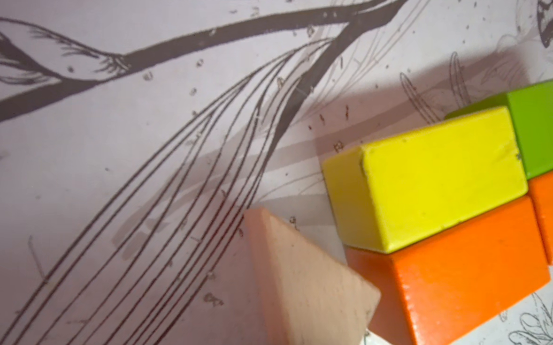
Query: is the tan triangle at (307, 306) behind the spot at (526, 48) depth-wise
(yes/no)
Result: No
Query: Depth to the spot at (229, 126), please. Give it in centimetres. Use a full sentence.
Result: The distance between the lens and the spot at (229, 126) is 10.9 cm.
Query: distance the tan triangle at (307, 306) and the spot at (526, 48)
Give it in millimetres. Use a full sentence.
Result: The tan triangle at (307, 306) and the spot at (526, 48) sit about 163 mm from each other.
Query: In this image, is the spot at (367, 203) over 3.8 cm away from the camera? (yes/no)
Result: Yes
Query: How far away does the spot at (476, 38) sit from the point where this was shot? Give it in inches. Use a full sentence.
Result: The camera is separated from the spot at (476, 38) by 5.5 in.
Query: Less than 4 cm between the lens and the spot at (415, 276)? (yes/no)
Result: No
